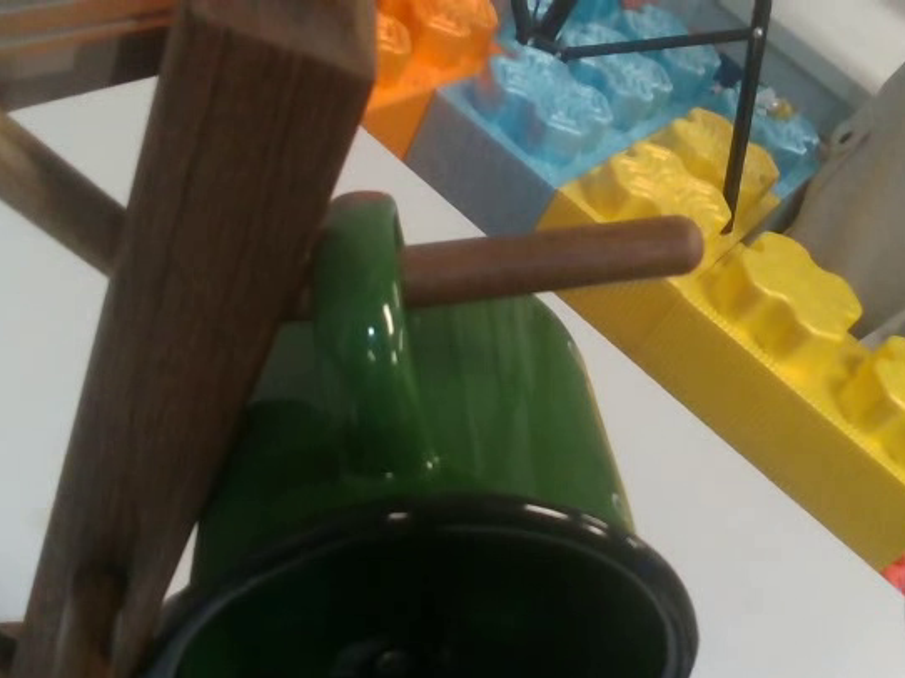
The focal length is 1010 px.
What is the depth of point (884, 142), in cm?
90.2
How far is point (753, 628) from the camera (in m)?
0.512
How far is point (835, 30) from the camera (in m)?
1.188
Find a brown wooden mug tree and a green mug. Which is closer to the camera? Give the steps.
Brown wooden mug tree: at (264, 82), depth ~ 11.3 cm
Green mug: at (418, 501), depth ~ 13.9 cm
Compare the depths: 11.3 < 13.9
Closer to the camera: brown wooden mug tree
